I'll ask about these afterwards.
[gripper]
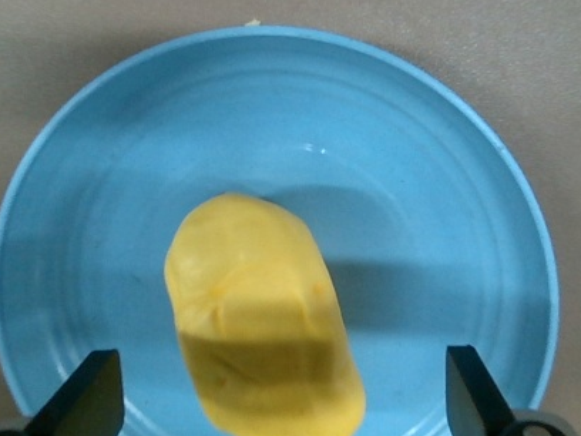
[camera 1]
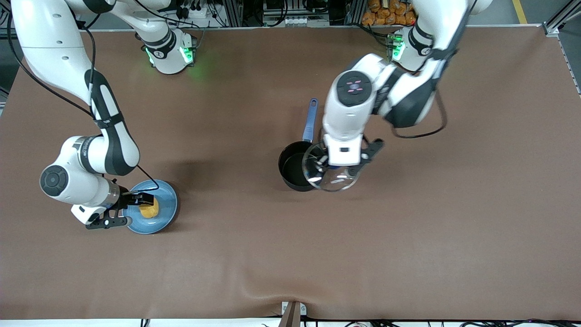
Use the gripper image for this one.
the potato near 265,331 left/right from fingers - 0.5 centimetres left
